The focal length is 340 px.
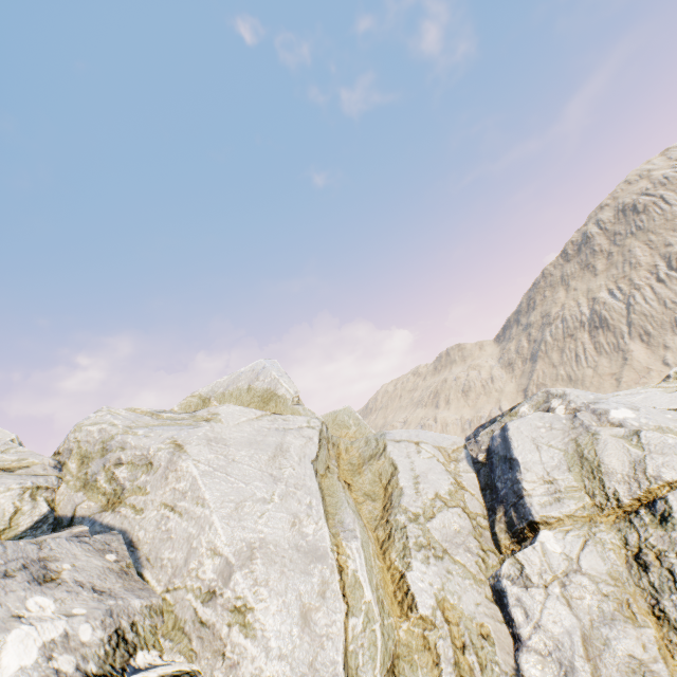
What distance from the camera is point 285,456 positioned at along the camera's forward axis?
8.80 meters

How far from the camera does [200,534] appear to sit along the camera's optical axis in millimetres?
6297

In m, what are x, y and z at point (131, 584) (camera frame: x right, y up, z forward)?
(-3.64, -4.33, 5.95)

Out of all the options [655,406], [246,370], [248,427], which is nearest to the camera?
[248,427]

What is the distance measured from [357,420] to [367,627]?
11.6 metres

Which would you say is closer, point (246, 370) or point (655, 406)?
point (246, 370)

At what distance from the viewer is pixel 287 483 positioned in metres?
7.91

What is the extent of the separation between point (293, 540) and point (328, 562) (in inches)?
30.5

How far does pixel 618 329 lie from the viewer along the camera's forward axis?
57625mm

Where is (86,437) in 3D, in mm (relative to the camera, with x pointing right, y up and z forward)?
(-6865, -2691, 9211)

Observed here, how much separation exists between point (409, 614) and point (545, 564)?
9.62ft

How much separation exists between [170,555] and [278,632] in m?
2.51

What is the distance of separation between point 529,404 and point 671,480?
14.4ft

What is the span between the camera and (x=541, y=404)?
35.0 feet

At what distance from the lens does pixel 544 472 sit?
8.39 m

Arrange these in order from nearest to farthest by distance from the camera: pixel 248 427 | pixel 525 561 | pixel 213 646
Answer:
pixel 213 646 < pixel 525 561 < pixel 248 427

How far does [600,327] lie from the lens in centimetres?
6147

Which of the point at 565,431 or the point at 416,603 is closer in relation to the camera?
the point at 416,603

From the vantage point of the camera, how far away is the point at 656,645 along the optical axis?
538 centimetres

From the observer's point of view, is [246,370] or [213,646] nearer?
[213,646]

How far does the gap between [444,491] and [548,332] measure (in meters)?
78.5

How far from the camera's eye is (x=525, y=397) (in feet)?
222

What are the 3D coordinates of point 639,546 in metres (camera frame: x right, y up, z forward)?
(5.72, -3.95, 6.43)
